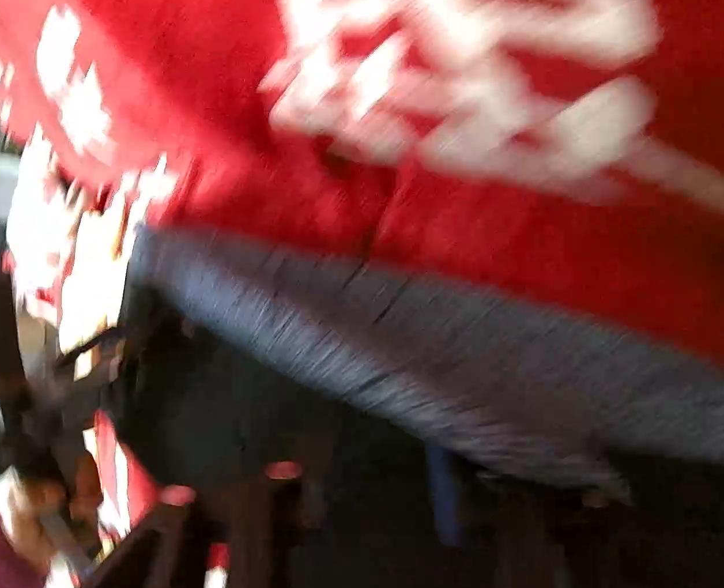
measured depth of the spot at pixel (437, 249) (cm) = 16.4
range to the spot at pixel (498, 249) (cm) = 14.6
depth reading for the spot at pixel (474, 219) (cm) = 15.2
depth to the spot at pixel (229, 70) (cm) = 13.9
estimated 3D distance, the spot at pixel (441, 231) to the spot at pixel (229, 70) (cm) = 13.2
